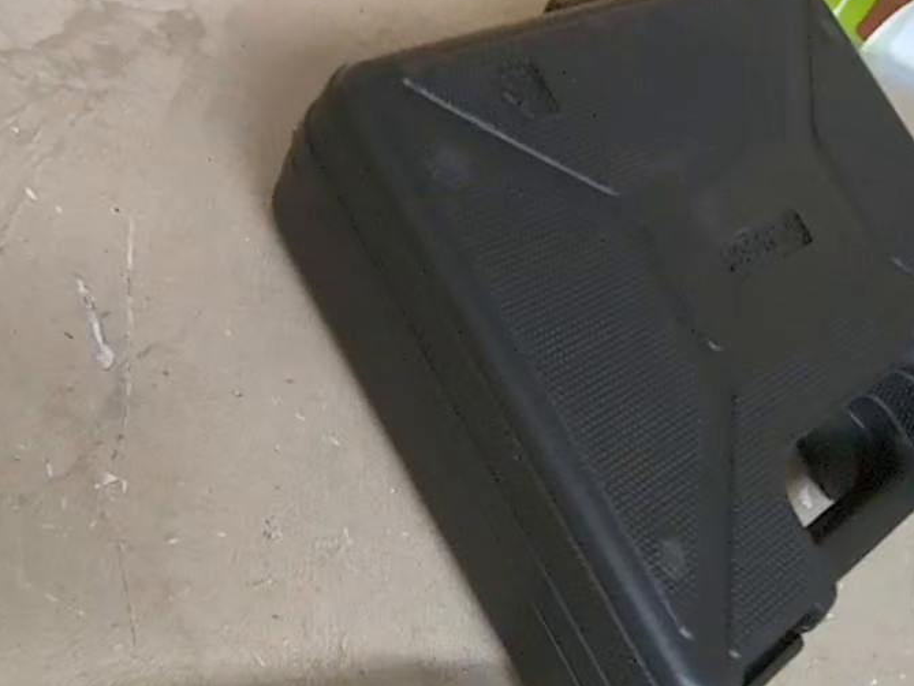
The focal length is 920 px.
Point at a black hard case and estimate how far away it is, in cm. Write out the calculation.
Location: (653, 280)
Edges: (518, 25), (831, 598)
Size in pixels = sqrt((831 - 518)^2 + (598 - 25)^2) = 653 px
Physical size ≈ 17.7 cm
Depth = focal length * physical size / size in pixels = 920 * 17.7 / 653 = 24.9 cm
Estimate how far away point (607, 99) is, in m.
0.278
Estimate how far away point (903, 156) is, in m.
0.334
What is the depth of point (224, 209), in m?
0.291
